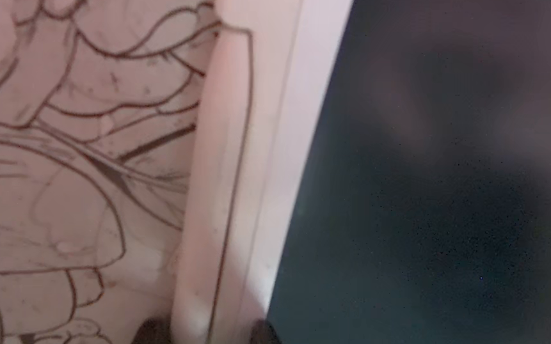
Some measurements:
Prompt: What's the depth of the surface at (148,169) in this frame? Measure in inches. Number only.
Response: 2.9

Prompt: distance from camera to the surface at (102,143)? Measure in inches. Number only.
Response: 2.7

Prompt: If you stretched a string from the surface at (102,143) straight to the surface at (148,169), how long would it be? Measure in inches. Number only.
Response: 0.4

